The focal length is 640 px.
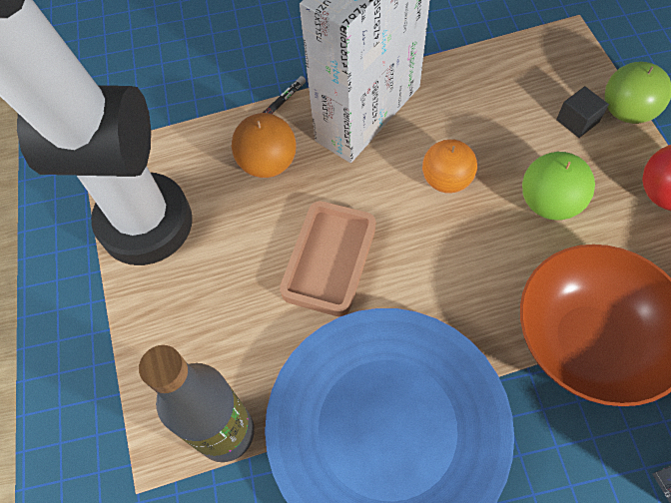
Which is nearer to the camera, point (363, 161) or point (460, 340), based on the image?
point (460, 340)

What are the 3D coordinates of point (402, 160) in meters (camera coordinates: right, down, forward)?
(0.083, -0.112, 0.787)

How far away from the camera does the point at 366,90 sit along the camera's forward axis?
0.707m

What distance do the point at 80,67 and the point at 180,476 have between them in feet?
1.282

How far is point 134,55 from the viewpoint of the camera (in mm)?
883

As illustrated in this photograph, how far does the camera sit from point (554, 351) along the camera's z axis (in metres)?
0.666

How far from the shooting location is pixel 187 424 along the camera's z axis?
500 millimetres

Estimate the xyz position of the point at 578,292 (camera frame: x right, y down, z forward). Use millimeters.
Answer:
(262, 45, 692)

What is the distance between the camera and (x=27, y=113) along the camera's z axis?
50.3 cm

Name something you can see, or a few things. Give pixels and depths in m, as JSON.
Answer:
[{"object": "bottle", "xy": [197, 404], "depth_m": 0.490}, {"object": "box", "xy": [360, 66], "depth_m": 0.661}, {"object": "bowl", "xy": [608, 325], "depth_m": 0.678}, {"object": "tray", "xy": [329, 258], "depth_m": 0.728}]

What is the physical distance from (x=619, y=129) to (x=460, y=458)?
0.454m

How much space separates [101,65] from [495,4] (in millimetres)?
553

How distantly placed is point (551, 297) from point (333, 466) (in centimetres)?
28.9

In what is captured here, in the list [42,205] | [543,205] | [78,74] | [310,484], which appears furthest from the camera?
[42,205]

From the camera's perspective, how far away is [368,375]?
664mm

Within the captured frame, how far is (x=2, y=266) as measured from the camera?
61.31 inches

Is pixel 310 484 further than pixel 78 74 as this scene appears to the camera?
Yes

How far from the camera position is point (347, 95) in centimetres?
67.6
